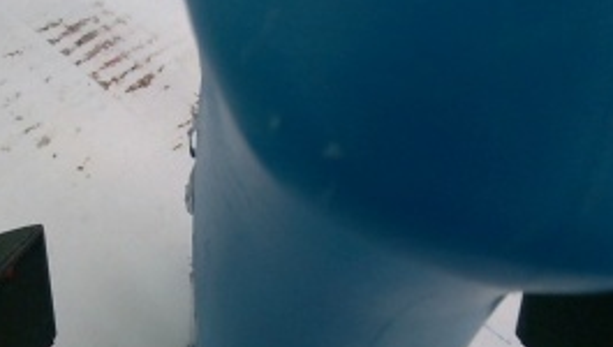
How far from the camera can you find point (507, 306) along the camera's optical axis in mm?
189

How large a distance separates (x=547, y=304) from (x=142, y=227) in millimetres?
139

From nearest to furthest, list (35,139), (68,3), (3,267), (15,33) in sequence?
(3,267)
(35,139)
(15,33)
(68,3)

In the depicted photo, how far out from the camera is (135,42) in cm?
25.2

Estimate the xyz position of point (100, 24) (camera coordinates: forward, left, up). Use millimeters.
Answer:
(257, 108, 78)

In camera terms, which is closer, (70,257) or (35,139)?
(70,257)

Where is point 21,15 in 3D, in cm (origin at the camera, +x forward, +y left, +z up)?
(25.4, 15.0, 8.4)

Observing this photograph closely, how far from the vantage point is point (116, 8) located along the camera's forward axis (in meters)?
0.27

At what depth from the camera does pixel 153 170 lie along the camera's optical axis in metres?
0.20

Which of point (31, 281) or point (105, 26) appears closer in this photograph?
point (31, 281)

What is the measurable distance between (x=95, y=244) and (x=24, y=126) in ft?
0.24

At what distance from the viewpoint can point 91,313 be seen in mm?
160

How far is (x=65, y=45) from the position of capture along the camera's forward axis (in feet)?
0.80

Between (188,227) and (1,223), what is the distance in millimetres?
71

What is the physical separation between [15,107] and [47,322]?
0.538 ft

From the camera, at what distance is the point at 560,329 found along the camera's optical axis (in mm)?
89

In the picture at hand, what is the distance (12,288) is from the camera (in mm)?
73
